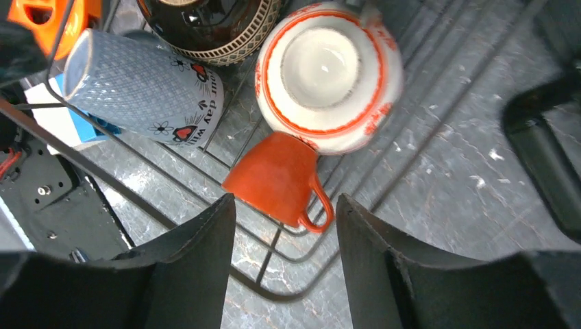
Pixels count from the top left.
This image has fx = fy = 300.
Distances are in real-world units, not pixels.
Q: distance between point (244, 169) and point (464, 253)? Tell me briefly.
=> Just about 0.206 metres.
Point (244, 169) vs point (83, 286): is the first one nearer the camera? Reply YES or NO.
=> NO
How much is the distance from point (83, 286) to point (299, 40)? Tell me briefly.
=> Approximately 0.165 metres.
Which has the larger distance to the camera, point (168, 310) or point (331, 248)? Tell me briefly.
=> Farther: point (331, 248)
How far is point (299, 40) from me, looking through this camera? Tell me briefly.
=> Estimated at 0.175 metres.
